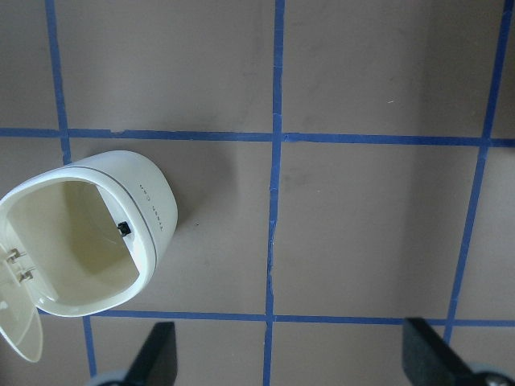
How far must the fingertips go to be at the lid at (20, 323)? about 243 mm
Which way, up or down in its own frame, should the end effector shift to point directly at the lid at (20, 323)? down
